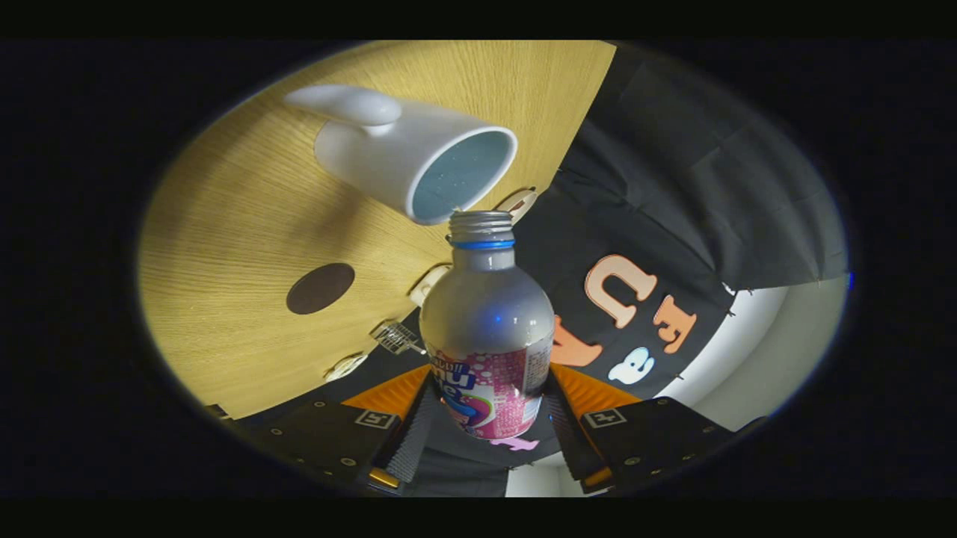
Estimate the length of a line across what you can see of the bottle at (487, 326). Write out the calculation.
Physical span ≈ 5.9 cm
Opposite edges: (419, 326), (554, 326)
Span in the image = 554 - 419 = 135 px
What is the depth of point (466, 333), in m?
0.092
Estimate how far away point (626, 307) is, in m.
0.865
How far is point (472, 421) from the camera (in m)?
0.111
